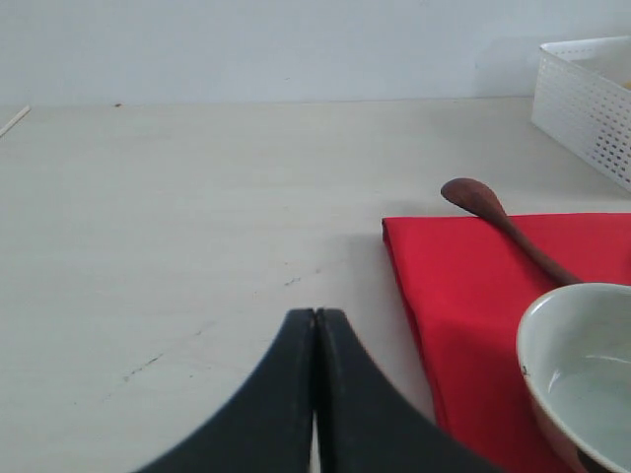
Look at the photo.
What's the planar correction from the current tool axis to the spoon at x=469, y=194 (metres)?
Shift 0.141 metres right and 0.067 metres down.
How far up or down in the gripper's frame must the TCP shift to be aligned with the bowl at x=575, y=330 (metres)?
You'd move 0.090 metres down.
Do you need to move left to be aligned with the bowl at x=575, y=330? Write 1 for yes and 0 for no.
0
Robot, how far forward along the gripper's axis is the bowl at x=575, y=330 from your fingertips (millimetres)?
Something like 141 millimetres.
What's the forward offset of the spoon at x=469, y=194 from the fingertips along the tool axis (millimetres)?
Looks like 324 millimetres.
